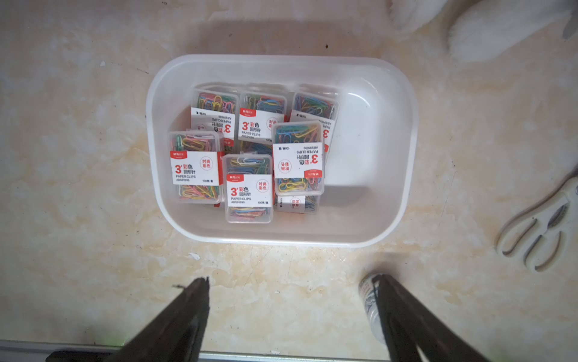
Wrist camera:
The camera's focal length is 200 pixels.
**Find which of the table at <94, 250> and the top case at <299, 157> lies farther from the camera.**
table

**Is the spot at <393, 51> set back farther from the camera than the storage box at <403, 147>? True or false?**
True.

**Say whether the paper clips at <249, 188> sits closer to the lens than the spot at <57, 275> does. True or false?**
True.

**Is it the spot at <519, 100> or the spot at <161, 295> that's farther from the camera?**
spot at <161, 295>

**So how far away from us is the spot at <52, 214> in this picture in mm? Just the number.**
280

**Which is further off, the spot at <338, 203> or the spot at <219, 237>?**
spot at <338, 203>

